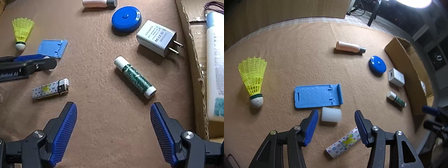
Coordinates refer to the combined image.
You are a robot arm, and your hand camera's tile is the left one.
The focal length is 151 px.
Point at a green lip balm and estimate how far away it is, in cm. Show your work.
Pixel: (135, 77)
Endpoints: (115, 58), (153, 96)
Apparent size = √((153 − 115)² + (96 − 58)²) = 54 px
Actual size ≈ 7.2 cm
Distance from the camera = focal length × actual size ÷ apparent size = 151 × 7.2 ÷ 54 = 20.1 cm
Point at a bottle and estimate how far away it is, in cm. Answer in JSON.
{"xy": [222, 62], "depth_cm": 13.4}
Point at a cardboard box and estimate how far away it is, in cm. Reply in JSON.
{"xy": [185, 18], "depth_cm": 14.9}
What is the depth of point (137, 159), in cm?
15.9
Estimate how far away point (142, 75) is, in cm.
19.0
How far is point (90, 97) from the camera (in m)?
0.21
